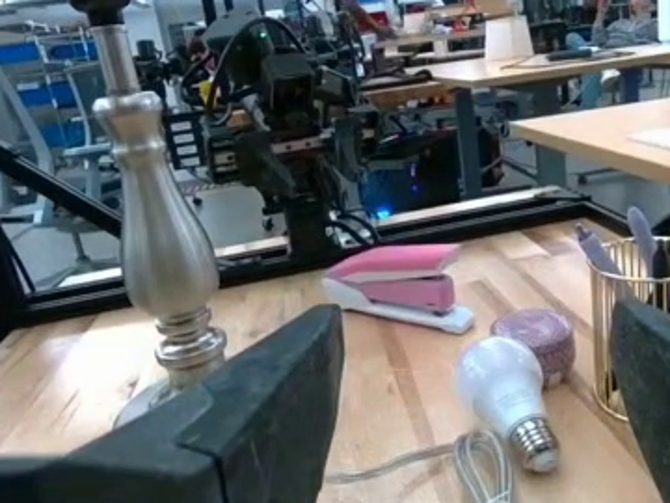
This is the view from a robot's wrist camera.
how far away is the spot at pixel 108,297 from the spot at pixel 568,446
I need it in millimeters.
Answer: 587
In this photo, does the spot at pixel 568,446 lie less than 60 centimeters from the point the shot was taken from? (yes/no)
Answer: yes
